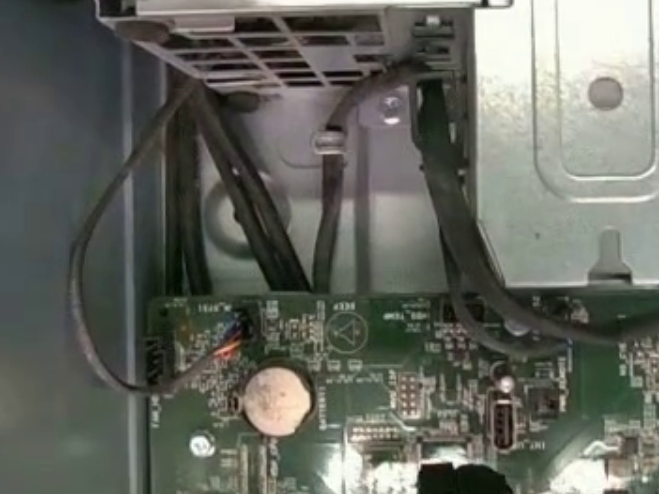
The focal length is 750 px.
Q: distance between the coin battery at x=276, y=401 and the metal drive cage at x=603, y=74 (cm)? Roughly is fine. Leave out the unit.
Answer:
13
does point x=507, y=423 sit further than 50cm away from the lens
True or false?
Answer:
false
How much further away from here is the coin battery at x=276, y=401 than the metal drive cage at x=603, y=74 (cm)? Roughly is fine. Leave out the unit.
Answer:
9
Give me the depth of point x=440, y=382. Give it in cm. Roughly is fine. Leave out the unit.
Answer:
22
